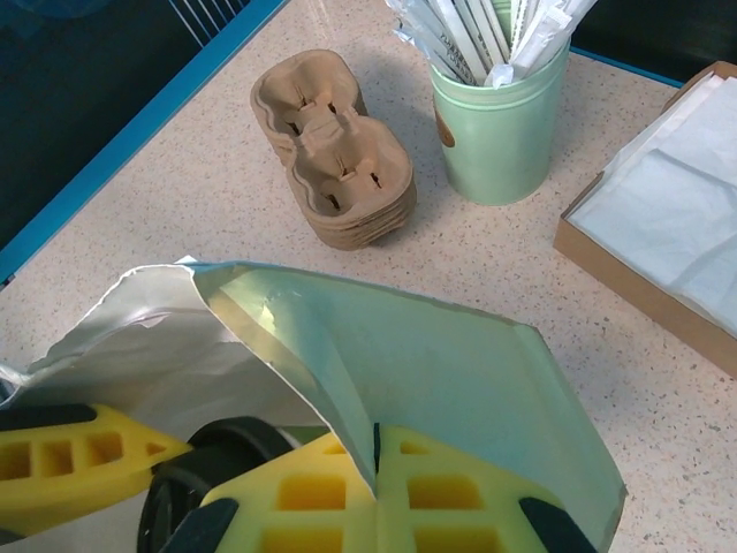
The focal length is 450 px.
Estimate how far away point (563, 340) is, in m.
0.390
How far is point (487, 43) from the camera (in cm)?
36.6
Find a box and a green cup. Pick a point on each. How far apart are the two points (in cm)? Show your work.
Box: at (682, 322), depth ≈ 34.4 cm
Green cup: at (495, 131), depth ≈ 35.7 cm
Offset in the image plane ≈ 20.6 cm
Depth offset = 35.7 − 34.4 = 1.3 cm
Total distance = √(offset in the image plane² + depth offset²) = √(20.6² + 1.3²) = 20.6 cm
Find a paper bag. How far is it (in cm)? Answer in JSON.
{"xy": [393, 362], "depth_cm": 10.8}
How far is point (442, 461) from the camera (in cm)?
7.4
